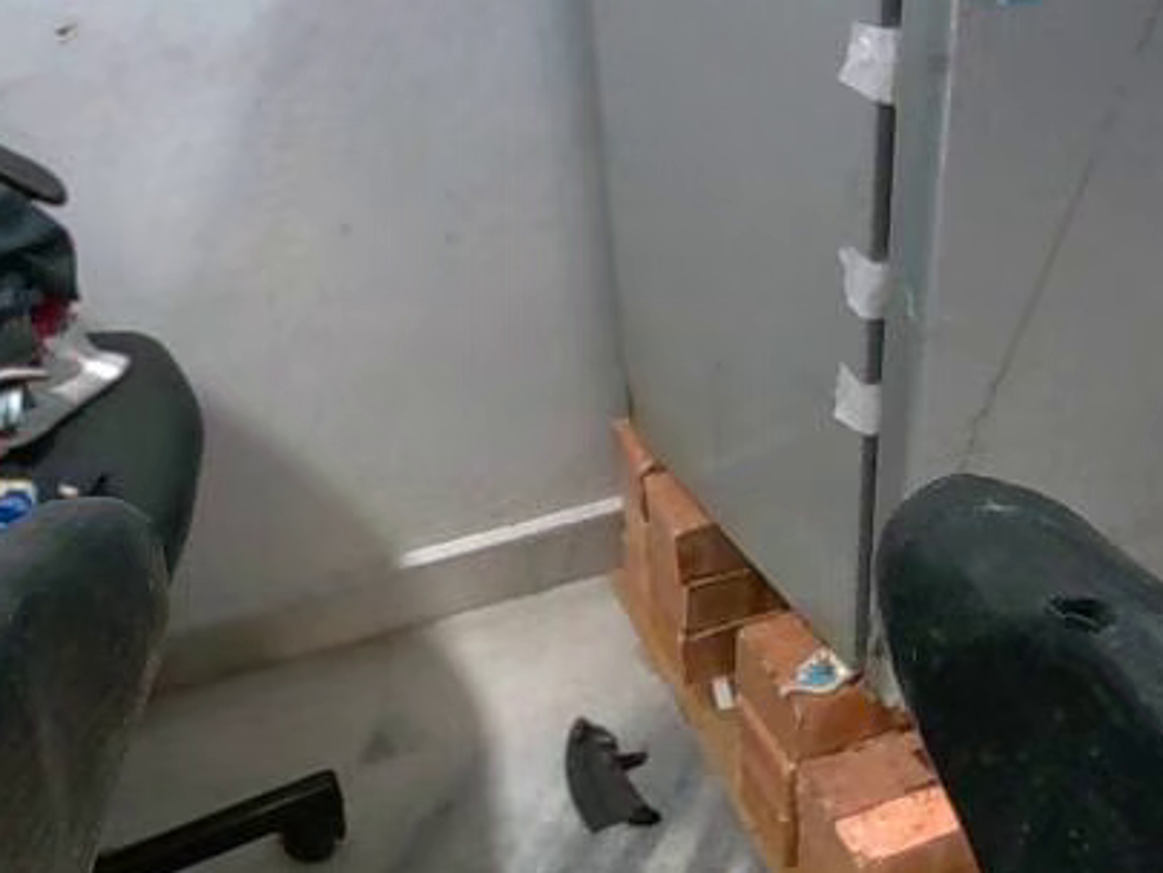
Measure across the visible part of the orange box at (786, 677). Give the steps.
Actual span ~ 11.4 cm
Edges: (741, 628), (848, 743)
Span in the image = sqrt((848 - 741)**2 + (743 - 628)**2) = 157 px
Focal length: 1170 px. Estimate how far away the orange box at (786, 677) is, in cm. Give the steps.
Distance from the camera = focal length * actual span / span in the image = 1170 * 11.4 / 157 = 85.0 cm
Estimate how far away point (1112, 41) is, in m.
0.544
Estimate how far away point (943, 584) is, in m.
0.082
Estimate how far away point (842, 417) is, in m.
0.702
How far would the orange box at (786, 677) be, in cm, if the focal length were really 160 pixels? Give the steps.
Distance from the camera = focal length * actual span / span in the image = 160 * 11.4 / 157 = 11.6 cm
